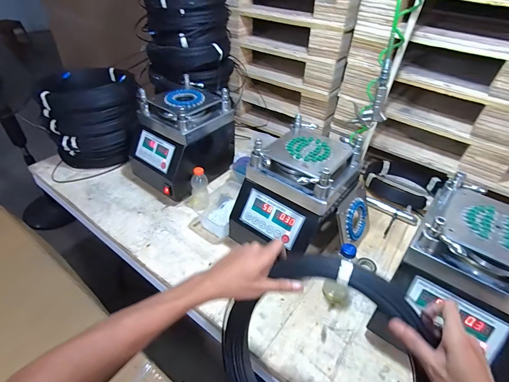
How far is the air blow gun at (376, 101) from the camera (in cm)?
77.0
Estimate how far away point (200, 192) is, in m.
0.884
